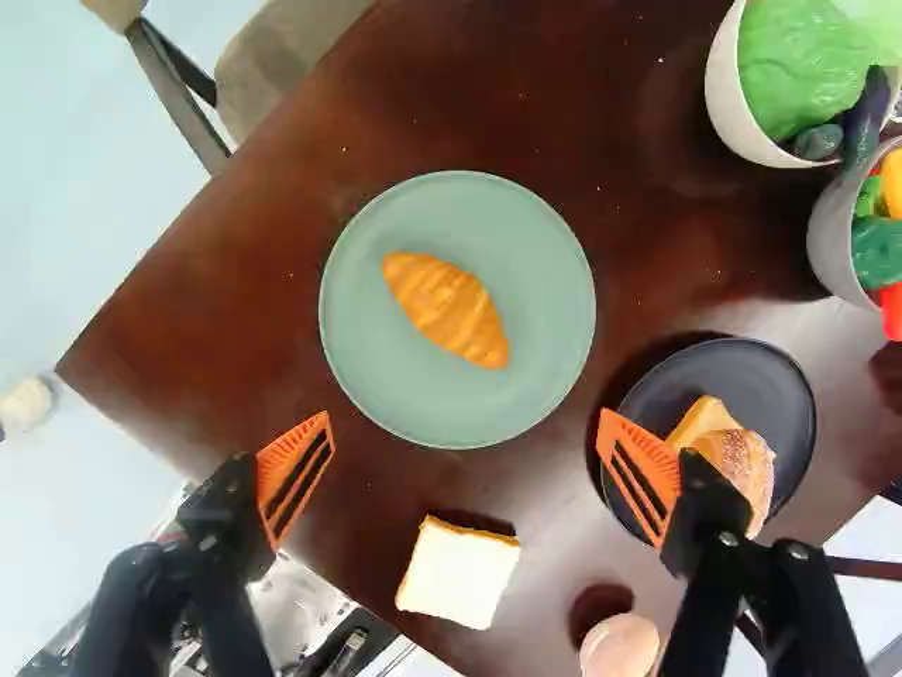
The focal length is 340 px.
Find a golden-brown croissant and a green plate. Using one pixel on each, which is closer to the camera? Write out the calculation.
Golden-brown croissant: at (447, 309), depth ≈ 28.4 cm
Green plate: at (543, 367), depth ≈ 34.1 cm
Compare the depths: 28.4 < 34.1
Answer: golden-brown croissant
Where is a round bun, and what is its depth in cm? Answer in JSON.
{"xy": [743, 467], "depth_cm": 30.9}
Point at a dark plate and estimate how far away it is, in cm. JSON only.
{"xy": [792, 402], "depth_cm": 37.2}
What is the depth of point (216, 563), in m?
0.098
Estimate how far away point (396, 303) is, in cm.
32.0
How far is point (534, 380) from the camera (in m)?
0.343
